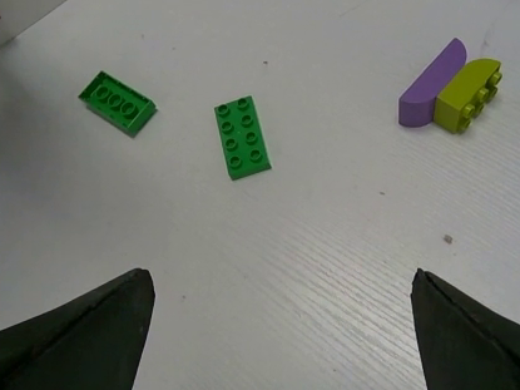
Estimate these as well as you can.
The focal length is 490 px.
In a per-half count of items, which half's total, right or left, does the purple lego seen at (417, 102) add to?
Right.
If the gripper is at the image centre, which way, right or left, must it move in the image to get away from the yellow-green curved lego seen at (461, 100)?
Left.
